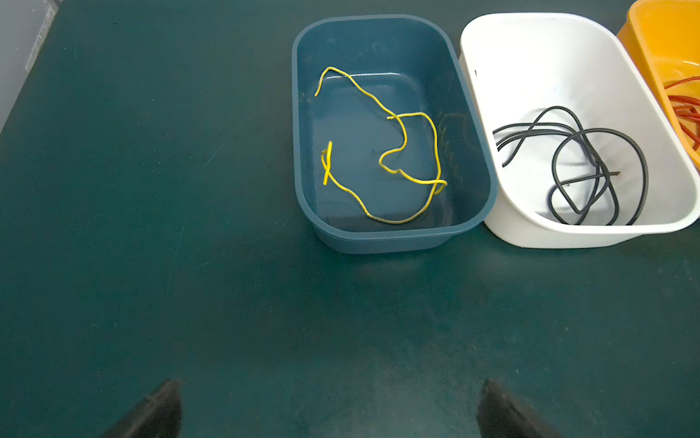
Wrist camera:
1. What's the distance from my viewpoint to the point at (31, 249) in m? A rough figure will do.
0.27 m.
2. How far away does the point at (556, 66) sit from the point where this was shot in m? A rough figure will do.
0.39 m.
3. How far is the point at (346, 194) from where the picture was taken in m? A rough figure will do.
0.31 m.
